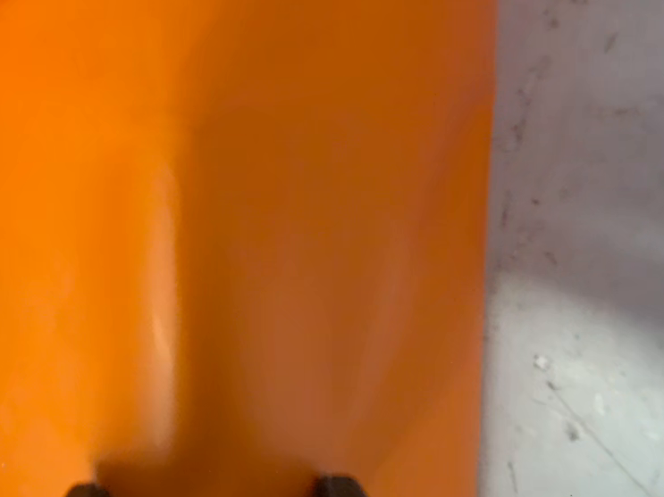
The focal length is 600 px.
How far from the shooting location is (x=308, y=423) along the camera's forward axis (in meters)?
0.092

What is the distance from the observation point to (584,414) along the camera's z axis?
0.433 feet

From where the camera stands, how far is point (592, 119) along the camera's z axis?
11.4 cm

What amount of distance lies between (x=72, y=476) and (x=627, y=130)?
106 millimetres

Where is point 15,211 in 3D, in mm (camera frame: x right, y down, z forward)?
(-50, -5, 88)

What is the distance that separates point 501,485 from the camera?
147 mm

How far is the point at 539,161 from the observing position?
0.121 metres

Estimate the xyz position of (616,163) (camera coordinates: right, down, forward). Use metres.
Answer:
(0.047, -0.015, 0.114)

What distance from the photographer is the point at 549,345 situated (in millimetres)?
131

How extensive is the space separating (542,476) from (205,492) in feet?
0.274

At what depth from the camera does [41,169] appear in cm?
8.1

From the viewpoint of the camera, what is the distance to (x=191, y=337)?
7.7cm

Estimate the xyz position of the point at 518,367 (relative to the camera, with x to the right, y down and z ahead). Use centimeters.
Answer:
(3.6, 2.1, 13.6)

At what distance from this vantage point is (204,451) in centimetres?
8.2
